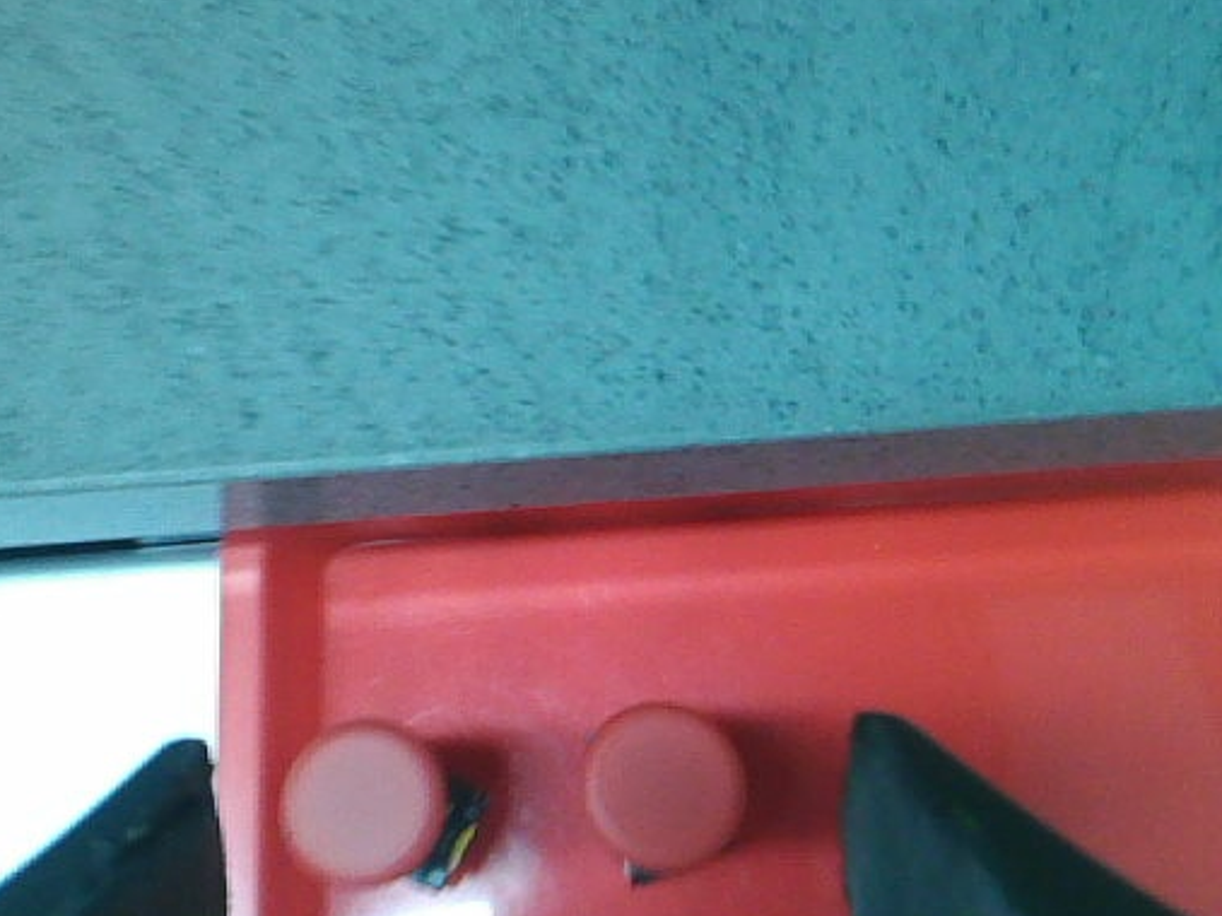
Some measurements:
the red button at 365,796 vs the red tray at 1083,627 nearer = the red button
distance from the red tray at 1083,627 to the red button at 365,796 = 8 in
